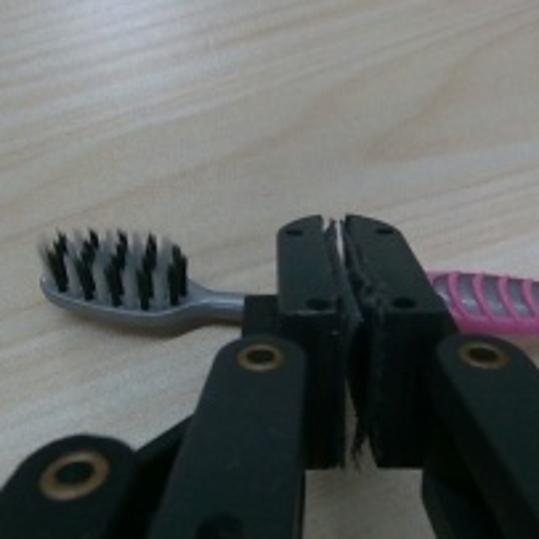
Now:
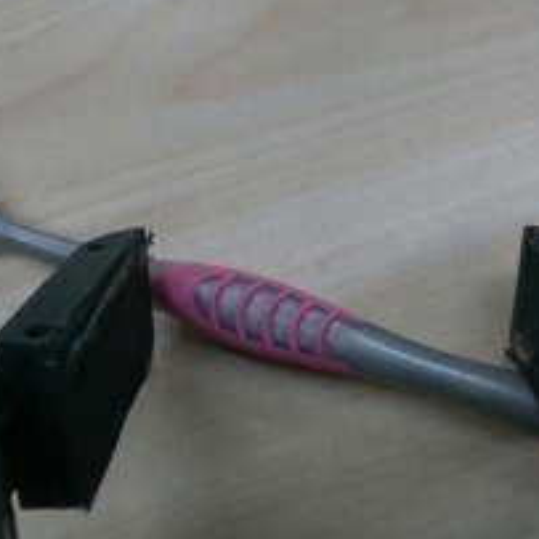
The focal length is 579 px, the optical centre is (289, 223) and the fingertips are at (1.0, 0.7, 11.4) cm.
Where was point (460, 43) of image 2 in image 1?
out of view
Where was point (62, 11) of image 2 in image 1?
[255, 86]
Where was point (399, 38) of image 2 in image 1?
out of view
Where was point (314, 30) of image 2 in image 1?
[486, 107]
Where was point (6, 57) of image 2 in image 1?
[207, 121]
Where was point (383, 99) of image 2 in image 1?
out of view
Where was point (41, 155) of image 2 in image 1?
[252, 205]
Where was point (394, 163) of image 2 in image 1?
out of view
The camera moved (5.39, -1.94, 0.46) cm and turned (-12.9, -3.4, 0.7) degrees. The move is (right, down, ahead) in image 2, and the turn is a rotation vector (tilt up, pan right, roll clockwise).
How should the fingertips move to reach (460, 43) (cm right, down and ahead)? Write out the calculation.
Same point in image 1: out of view, so can't triangulate
Depth ≈ 12.9 cm
Right of the camera = (x − centre x) × depth / focal length = (460 − 289) × 12.9 / 579 = 3.8 cm
Down from the camera = (y − centre y) × depth / focal length = (43 − 223) × 12.9 / 579 = -4.0 cm
Offset = (right, down, depth) − fingertips = (3.8, -4.0, 12.9) − (1.0, 0.7, 11.4) = (2.8, -4.7, 1.5) cm
Between the fingers? no
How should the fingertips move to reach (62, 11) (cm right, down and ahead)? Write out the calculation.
Same point in image 1: (255, 86)
Lens distortion: small
Without the rotation = (255, 86) rotated by (12.9, 3.4, -0.7) degrees = (285, -61)
Parallax in x = 285 − 62 = 223 px
Pixels from centre = 285 − 289 = -4 px
Depth = (focal length × move right − pixels from centre × move ahead) / parallax = (579 × 5.39 − (-4) × 0.46) / 223 = (3120.81 − (-1.84)) / 223 = 3122.65 / 223 = 14.0 cm
Right of the camera = (x − centre x) × depth / focal length = (62 − 289) × 14.0 / 579 = -5.5 cm
Down from the camera = (y − centre y) × depth / focal length = (11 − 223) × 14.0 / 579 = -5.1 cm
Offset = (right, down, depth) − fingertips = (-5.5, -5.1, 14.0) − (1.0, 0.7, 11.4) = (-6.5, -5.8, 2.6) cm
Between the fingers? no
